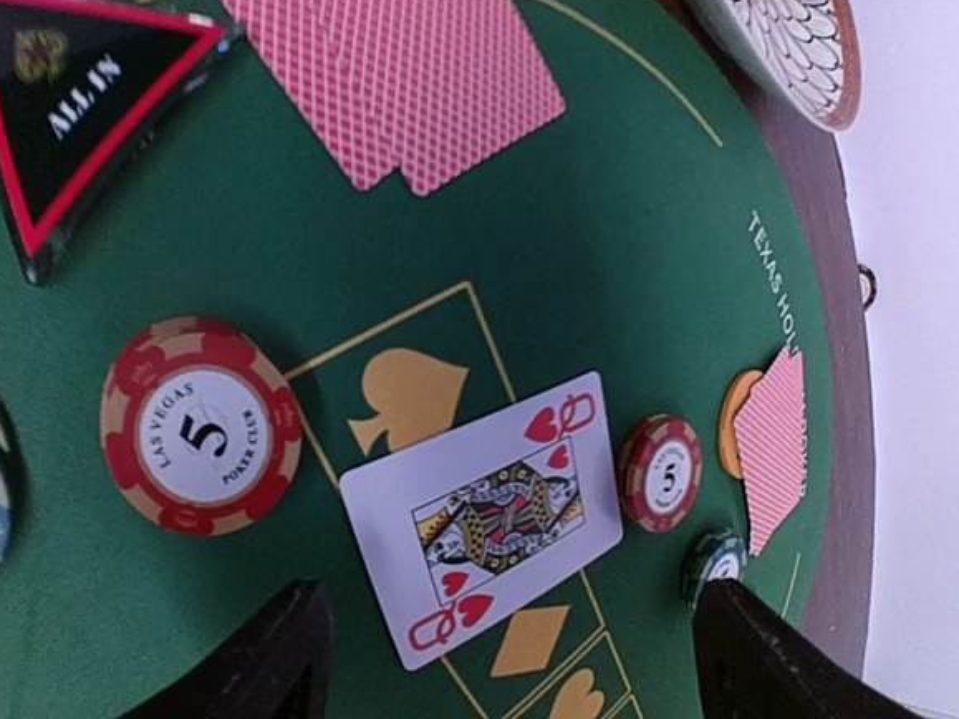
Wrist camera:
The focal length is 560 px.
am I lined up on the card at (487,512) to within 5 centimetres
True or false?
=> true
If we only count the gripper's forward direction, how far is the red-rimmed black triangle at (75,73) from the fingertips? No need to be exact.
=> 3 centimetres
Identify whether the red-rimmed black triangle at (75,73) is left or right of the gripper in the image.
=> left
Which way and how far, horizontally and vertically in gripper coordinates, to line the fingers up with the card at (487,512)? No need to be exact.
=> left by 1 centimetre, down by 2 centimetres
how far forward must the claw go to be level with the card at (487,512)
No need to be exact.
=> 5 centimetres
